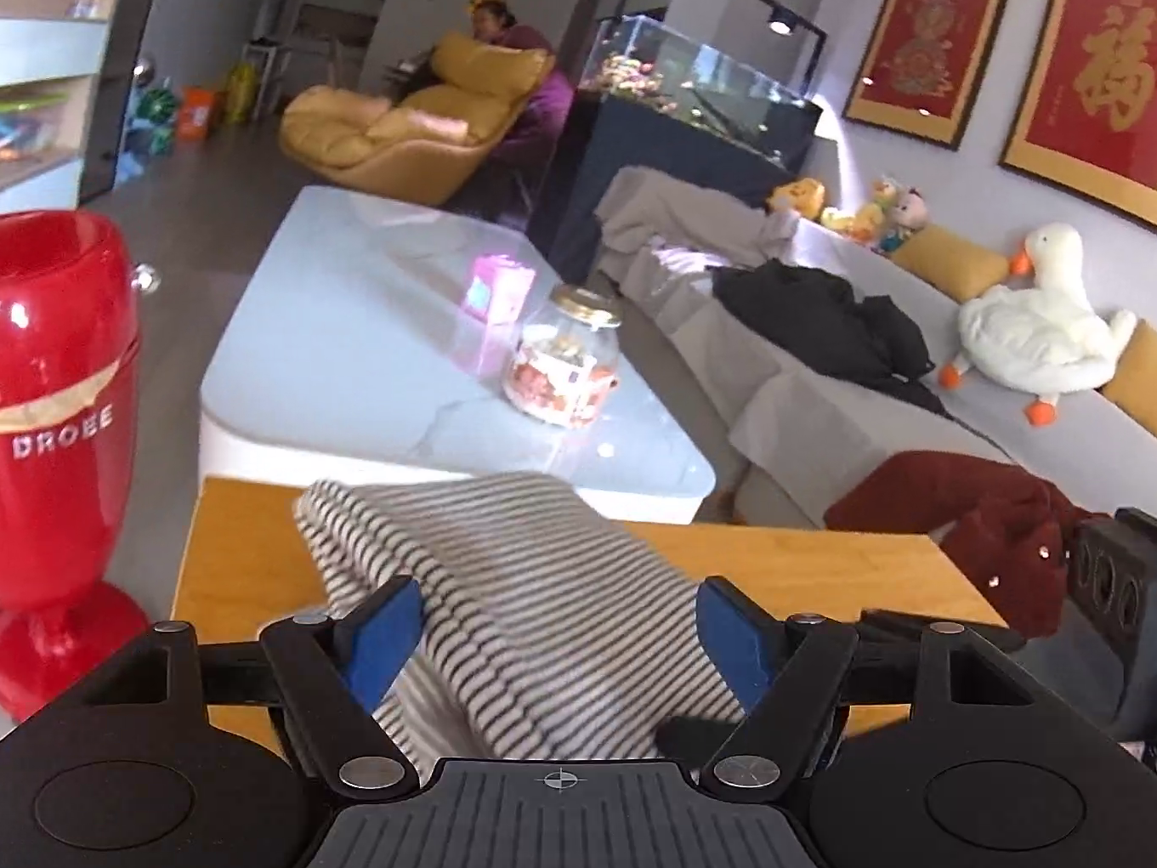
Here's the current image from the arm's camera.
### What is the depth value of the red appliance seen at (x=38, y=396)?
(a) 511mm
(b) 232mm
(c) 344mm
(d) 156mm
c

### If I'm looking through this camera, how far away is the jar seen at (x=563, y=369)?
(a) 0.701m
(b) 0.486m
a

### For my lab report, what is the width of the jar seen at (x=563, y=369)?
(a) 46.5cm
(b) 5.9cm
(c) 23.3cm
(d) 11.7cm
d

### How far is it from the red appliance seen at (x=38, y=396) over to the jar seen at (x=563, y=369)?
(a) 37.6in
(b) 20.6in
b

